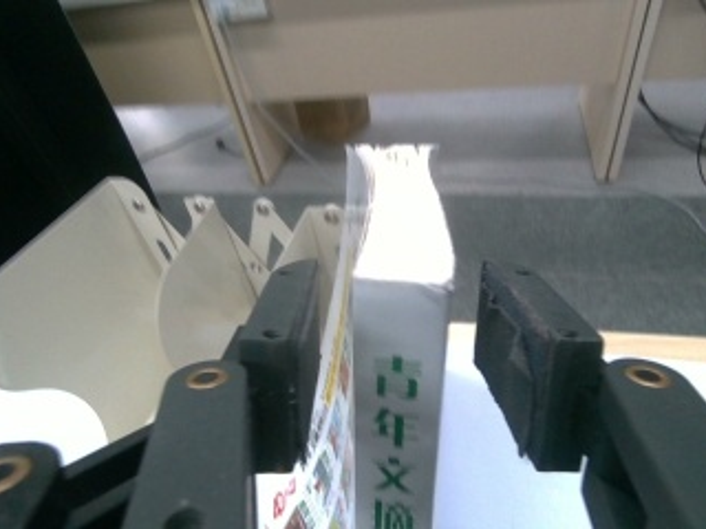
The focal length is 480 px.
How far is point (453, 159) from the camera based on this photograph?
1.745 metres

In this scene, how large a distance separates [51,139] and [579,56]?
4.876ft

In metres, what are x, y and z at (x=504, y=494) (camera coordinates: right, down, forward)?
(0.095, 0.145, 0.299)

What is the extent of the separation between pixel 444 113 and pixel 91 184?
135.2 cm

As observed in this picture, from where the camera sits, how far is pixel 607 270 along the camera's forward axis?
1267 mm

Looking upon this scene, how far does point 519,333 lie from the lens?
81mm

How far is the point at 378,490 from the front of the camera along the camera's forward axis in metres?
0.099

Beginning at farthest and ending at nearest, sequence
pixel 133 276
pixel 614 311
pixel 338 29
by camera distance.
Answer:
pixel 338 29, pixel 614 311, pixel 133 276

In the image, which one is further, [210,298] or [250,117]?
[250,117]

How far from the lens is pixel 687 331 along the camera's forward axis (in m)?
1.101

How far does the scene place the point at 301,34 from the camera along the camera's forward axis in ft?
4.555

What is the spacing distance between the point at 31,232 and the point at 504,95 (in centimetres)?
184.5

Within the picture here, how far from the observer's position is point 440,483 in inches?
12.23

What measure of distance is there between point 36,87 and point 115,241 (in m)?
1.232

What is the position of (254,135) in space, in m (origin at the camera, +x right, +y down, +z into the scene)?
(-0.341, -0.449, 1.671)

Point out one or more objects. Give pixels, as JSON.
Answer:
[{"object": "white picture-covered book", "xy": [391, 331]}]

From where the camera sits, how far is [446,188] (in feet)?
5.348

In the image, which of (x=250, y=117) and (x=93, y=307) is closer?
(x=93, y=307)
